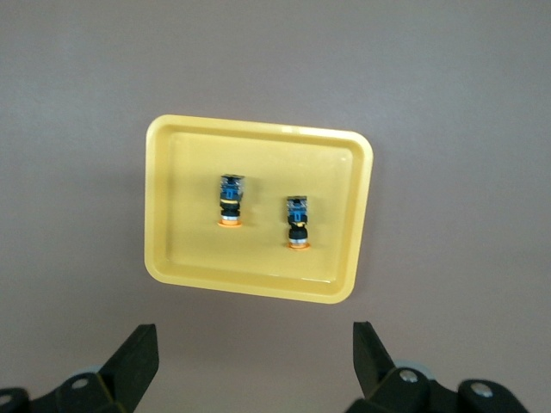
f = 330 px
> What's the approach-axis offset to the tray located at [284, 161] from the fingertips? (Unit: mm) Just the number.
357
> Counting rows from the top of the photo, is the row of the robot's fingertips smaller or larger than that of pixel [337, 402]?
smaller
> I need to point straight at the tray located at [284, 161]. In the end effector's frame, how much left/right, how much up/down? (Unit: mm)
right by 25, up by 90
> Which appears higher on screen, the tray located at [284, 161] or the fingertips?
the tray located at [284, 161]
